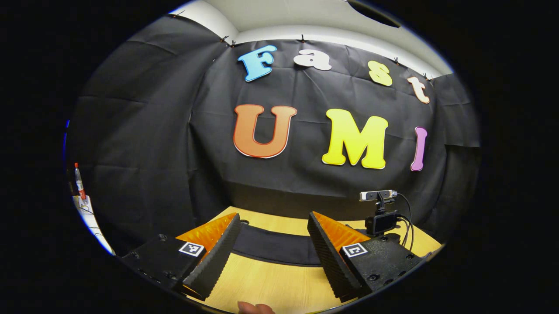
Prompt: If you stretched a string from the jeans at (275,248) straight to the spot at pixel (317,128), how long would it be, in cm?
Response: I get 59.1 cm.

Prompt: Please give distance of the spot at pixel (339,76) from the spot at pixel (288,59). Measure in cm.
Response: Close to 33.1 cm.

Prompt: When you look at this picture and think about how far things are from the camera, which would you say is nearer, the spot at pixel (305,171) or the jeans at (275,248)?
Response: The jeans at (275,248) is closer.

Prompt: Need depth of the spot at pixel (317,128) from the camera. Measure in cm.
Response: Looks like 62.2 cm.

